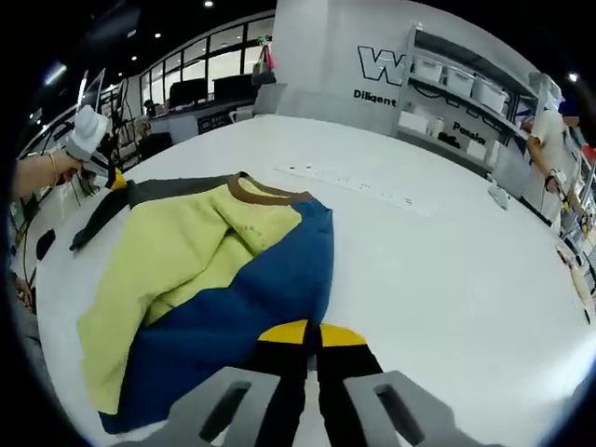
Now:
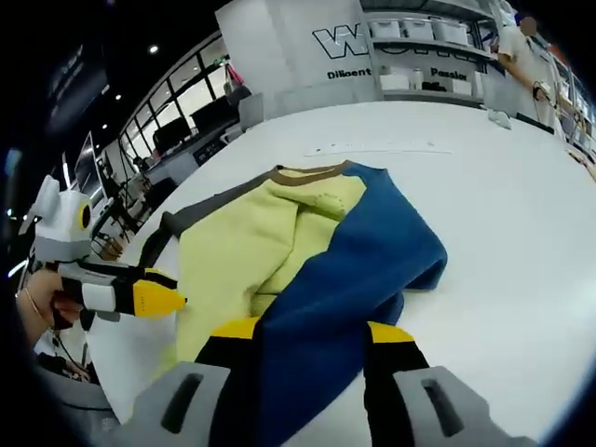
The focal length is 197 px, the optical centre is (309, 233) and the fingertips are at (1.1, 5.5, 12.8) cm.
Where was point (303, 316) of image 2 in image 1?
[180, 340]
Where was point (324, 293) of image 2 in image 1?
[205, 326]
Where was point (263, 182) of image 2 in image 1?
[218, 186]
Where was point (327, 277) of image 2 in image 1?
[212, 312]
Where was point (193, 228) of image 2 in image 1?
[145, 205]
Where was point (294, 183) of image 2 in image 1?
[244, 199]
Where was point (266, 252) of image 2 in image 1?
[180, 263]
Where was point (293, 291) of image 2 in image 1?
[182, 313]
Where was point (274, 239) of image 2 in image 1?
[194, 252]
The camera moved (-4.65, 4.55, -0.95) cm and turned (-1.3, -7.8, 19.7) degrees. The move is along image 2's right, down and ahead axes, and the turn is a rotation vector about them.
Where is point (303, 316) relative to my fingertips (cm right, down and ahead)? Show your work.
In image 1: (180, 340)
Lens distortion: too large to triangulate
Depth ≈ 12.0 cm
Right of the camera ≈ -0.4 cm
Down from the camera ≈ 5.4 cm
Offset = (right, down, depth) - fingertips = (-0.4, 5.4, 12.0) - (1.1, 5.5, 12.8) = (-1.5, -0.1, -0.8) cm
Between the fingers? yes
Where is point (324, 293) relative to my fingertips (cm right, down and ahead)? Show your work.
In image 1: (205, 326)
Lens distortion: too large to triangulate
Depth ≈ 13.5 cm
Right of the camera ≈ 1.1 cm
Down from the camera ≈ 4.3 cm
Offset = (right, down, depth) - fingertips = (1.1, 4.3, 13.5) - (1.1, 5.5, 12.8) = (0.0, -1.2, 0.7) cm
Between the fingers? maybe
